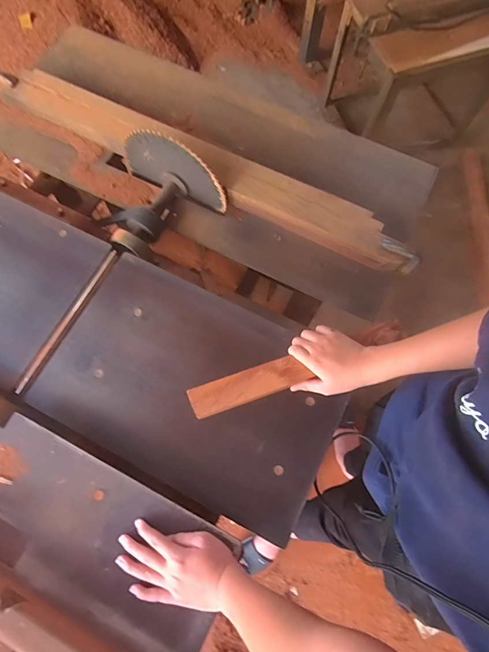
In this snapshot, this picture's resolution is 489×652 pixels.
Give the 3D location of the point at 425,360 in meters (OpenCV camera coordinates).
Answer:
(0.252, 0.049, 0.519)

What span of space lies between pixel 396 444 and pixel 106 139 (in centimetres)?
84.9

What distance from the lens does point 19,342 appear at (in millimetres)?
634

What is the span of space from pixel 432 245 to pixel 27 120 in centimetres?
146.3

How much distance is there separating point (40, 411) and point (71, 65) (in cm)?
90.0

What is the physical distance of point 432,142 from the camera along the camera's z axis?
181.0 centimetres

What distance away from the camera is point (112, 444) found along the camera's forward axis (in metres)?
0.587

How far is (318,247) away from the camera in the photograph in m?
0.755

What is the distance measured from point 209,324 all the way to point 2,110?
748mm

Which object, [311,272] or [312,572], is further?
[312,572]

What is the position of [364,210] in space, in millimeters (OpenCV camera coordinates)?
(234, -224, 738)

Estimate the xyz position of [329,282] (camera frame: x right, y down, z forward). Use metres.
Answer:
(0.168, -0.085, 0.740)

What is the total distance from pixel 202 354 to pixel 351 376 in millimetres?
249

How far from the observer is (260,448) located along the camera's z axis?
59.4 centimetres

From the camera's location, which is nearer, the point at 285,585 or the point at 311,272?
the point at 311,272

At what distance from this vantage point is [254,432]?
598 mm

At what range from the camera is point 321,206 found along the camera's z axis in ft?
2.452

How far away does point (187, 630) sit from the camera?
0.471 meters

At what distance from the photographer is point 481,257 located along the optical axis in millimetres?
1549

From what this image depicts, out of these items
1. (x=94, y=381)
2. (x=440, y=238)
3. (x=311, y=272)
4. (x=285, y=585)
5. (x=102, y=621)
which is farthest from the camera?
(x=440, y=238)

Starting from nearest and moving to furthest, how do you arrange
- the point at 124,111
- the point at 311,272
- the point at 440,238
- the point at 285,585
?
the point at 311,272 → the point at 124,111 → the point at 285,585 → the point at 440,238

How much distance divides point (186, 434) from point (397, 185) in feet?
2.319

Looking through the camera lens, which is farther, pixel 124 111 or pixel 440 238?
pixel 440 238
